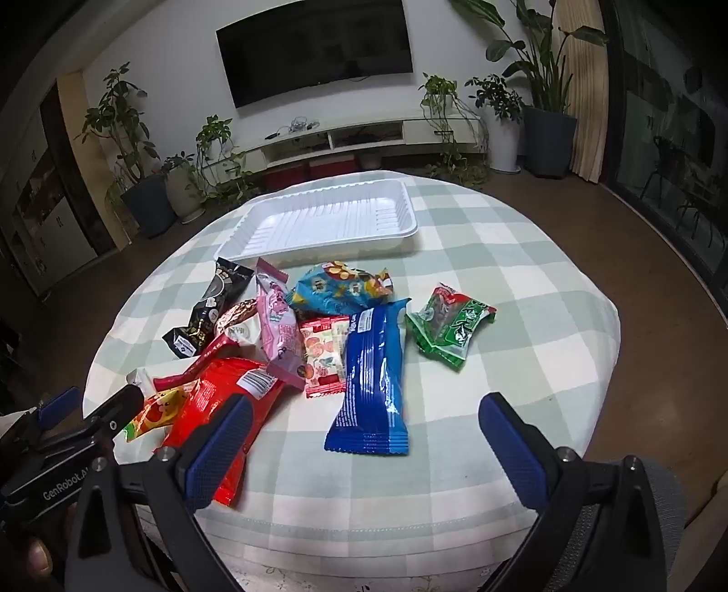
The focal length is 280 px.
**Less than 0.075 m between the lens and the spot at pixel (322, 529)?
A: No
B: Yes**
A

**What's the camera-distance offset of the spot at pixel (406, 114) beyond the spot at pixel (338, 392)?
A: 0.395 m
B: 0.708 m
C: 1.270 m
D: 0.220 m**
C

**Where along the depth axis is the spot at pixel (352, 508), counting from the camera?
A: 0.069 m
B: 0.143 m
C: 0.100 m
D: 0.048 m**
B

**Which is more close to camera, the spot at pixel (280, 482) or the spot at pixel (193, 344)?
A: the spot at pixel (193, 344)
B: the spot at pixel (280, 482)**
B

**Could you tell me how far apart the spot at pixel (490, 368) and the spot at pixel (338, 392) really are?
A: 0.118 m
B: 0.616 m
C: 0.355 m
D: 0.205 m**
A

